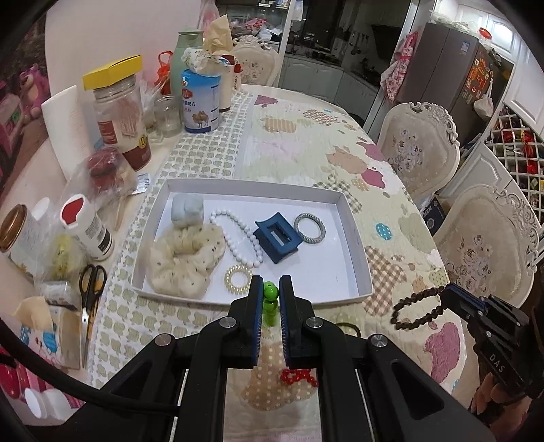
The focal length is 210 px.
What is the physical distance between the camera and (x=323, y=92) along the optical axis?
108.61 inches

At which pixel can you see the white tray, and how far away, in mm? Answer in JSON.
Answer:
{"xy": [332, 263], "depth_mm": 327}

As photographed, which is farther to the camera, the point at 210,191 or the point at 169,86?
the point at 169,86

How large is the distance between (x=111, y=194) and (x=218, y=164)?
0.772 ft

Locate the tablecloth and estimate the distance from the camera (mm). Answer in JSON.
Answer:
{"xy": [306, 150], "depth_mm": 516}

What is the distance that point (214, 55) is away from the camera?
32.9 centimetres

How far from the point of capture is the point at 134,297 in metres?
0.24

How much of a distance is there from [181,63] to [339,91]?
3.06 meters

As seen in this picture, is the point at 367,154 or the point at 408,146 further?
the point at 408,146

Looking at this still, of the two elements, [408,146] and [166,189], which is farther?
[408,146]

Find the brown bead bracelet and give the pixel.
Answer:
[417, 308]

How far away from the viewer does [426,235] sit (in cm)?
41.1

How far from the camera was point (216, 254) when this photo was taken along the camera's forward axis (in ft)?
0.94

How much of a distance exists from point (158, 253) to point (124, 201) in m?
0.18

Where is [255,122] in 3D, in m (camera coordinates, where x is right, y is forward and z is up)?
(-0.048, 0.567, 0.315)

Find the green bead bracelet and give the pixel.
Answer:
(270, 303)

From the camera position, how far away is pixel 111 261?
26.3 cm

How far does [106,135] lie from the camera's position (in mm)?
290

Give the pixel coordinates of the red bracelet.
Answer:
[299, 377]

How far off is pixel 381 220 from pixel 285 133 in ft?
1.15

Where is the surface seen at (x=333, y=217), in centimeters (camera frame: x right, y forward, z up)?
(11.6, 38.7, 2.1)

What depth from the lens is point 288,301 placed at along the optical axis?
91 mm
